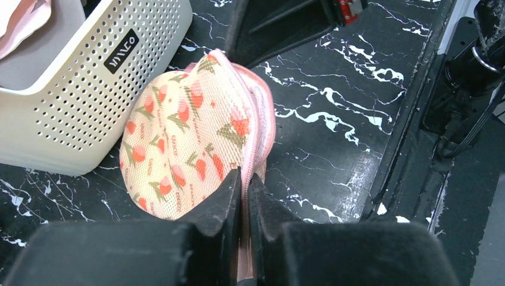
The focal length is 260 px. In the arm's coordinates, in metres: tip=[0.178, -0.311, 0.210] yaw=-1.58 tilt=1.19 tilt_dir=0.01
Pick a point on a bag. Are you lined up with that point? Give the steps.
Bag: at (200, 128)
Going straight down, the gripper lands at: (244, 177)
Offset right in the picture ≈ -0.033 m
Offset up in the picture ≈ 0.041 m
Picture right, in the arm's axes = (cos(yaw), sin(yaw)) = (cos(-1.58), sin(-1.58)) = (-0.009, -1.000)
Picture up, in the arm's axes = (-sin(yaw), cos(yaw)) = (1.000, -0.009)
Move = offset right * picture right + offset up * picture up = -0.033 * (-0.009, -1.000) + 0.041 * (1.000, -0.009) = (0.041, 0.033) m
New position = tip + move = (0.178, -0.311) + (0.041, 0.033) = (0.219, -0.278) m
Length of the move = sqrt(0.041^2 + 0.033^2) = 0.053 m
Lined up (within 0.02 m)? 0.053 >= 0.02, so no
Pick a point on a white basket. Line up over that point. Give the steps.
White basket: at (64, 117)
Going straight down, the gripper lands at: (244, 177)
Offset right in the picture ≈ -0.207 m
Offset up in the picture ≈ 0.086 m
Picture right, in the arm's axes = (cos(yaw), sin(yaw)) = (cos(-1.58), sin(-1.58)) = (-0.009, -1.000)
Picture up, in the arm's axes = (-sin(yaw), cos(yaw)) = (1.000, -0.009)
Move = offset right * picture right + offset up * picture up = -0.207 * (-0.009, -1.000) + 0.086 * (1.000, -0.009) = (0.088, 0.206) m
New position = tip + move = (0.178, -0.311) + (0.088, 0.206) = (0.266, -0.105) m
Length of the move = sqrt(0.088^2 + 0.206^2) = 0.224 m
Already lined up (within 0.02 m)? 0.224 >= 0.02, so no
